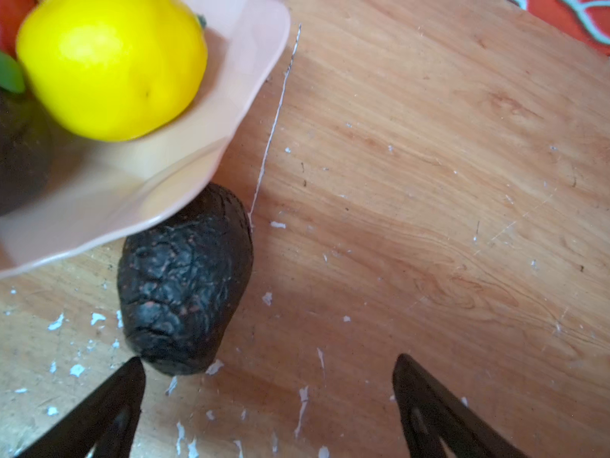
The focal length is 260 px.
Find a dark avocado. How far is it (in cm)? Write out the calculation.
Position in the image: (185, 264)
Opposite edges: (123, 248), (239, 301)
Size in pixels = √((239 - 123)² + (301 - 248)²) = 128 px
True size ≈ 5.1 cm
Depth = focal length · true size / size in pixels = 260 · 5.1 / 128 = 10.4 cm
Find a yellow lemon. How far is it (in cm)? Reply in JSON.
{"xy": [114, 58], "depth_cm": 10.5}
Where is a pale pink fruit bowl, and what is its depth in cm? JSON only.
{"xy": [119, 186], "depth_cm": 12.9}
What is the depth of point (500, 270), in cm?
19.1
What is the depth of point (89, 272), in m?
0.14
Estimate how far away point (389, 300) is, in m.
0.17
